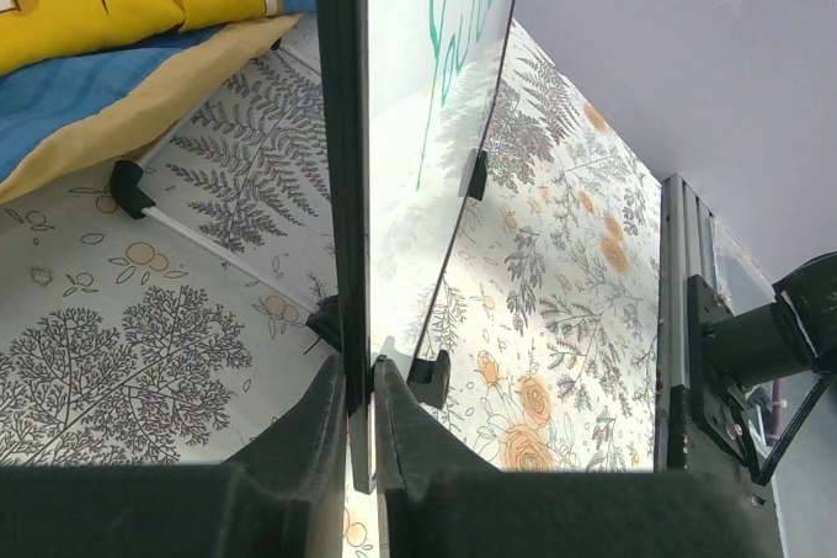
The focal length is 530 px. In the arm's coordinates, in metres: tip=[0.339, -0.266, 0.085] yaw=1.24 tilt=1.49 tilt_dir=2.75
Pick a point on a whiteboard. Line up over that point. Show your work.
Whiteboard: at (420, 25)
Spot straight below the gripper: (363, 368)
Error right in the picture ≈ -0.030 m (as if seen from straight overhead; perspective puts the point's pixel right of the landing spot)
Error up in the picture ≈ 0.042 m
Picture right, in the arm's axes = (cos(yaw), sin(yaw)) = (cos(1.24), sin(1.24)) = (0.325, 0.946)
Picture up, in the arm's axes = (-sin(yaw), cos(yaw)) = (-0.946, 0.325)
Move = error right × picture right + error up × picture up = -0.030 × (0.325, 0.946) + 0.042 × (-0.946, 0.325) = (-0.049, -0.015) m
New position = tip + move = (0.339, -0.266) + (-0.049, -0.015) = (0.290, -0.281) m
Length of the move = √((-0.049)² + (-0.015)²) = 0.051 m
Lined up before moving (within 0.02 m)? 0.051 ≥ 0.02, so no
